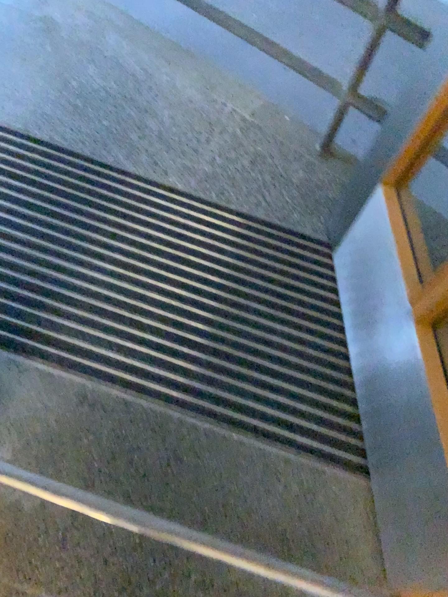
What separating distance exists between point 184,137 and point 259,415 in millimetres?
938

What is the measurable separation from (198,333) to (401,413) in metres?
0.52

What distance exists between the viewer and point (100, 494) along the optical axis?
41.2 inches

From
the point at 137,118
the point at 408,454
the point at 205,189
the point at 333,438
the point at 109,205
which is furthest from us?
the point at 137,118

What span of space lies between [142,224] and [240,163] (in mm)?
410

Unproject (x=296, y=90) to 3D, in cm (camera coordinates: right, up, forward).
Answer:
(49, 134, 331)

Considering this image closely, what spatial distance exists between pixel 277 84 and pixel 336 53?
653 mm

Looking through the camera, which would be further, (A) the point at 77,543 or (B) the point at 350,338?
(B) the point at 350,338

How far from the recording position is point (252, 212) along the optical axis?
1515 mm

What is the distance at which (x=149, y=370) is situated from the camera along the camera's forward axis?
3.94 feet

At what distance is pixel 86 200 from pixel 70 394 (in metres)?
0.58

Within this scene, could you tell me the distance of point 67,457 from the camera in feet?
3.53

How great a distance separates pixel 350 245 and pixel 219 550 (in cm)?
84

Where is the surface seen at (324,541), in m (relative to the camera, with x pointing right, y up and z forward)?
(0.22, -0.54, 1.08)

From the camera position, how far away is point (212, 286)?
136 centimetres

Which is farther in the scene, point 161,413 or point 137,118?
point 137,118

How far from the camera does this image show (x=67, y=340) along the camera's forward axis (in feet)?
3.96

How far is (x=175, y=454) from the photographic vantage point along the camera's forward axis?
1.11 m

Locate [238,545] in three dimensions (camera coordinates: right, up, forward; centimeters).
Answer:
(3, -53, 104)

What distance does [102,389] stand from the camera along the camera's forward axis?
45.6 inches

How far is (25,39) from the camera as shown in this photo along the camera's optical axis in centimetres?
174

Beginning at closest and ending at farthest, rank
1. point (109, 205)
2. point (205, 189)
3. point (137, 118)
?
point (109, 205) < point (205, 189) < point (137, 118)

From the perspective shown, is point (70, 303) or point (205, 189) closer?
point (70, 303)
